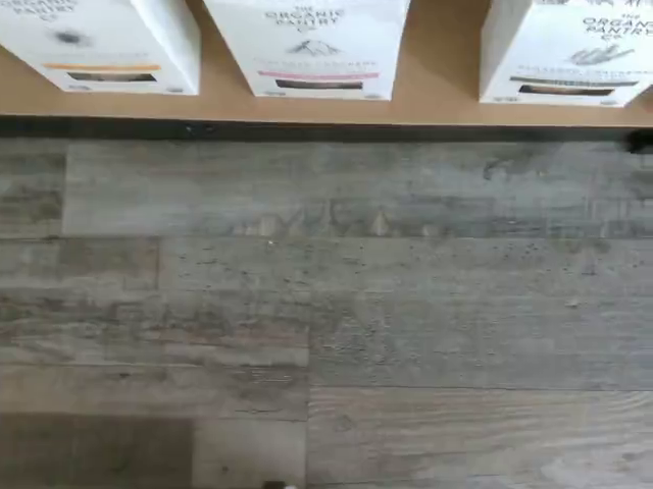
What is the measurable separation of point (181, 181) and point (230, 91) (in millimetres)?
114

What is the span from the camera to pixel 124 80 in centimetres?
51.2

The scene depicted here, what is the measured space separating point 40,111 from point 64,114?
0.86 inches

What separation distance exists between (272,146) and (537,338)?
314 millimetres

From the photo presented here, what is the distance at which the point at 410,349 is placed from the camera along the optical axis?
1.906 ft

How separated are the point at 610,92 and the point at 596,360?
24.4 cm

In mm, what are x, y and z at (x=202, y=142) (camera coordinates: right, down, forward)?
(-132, -113, 610)

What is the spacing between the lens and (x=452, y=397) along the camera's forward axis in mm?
575

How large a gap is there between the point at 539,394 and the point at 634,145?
25.3 centimetres

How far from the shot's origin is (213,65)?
54.4 cm

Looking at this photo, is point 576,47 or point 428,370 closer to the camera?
point 576,47

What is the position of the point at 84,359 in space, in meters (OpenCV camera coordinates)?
(-0.241, 0.099, 0.595)

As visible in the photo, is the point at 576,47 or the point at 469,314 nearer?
the point at 576,47

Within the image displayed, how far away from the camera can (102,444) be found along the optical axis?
58.6 cm

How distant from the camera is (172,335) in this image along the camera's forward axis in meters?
0.593

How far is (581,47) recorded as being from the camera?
1.322ft

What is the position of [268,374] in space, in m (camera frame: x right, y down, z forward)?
(-0.063, 0.113, 0.584)

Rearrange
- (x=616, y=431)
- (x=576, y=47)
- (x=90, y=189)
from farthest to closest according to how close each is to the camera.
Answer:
(x=90, y=189)
(x=616, y=431)
(x=576, y=47)

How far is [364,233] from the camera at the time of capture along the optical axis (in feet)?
1.951

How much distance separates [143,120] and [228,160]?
0.089 m

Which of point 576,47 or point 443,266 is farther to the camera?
point 443,266

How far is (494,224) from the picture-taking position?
23.26 inches

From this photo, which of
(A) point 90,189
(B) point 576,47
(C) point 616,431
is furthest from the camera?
(A) point 90,189
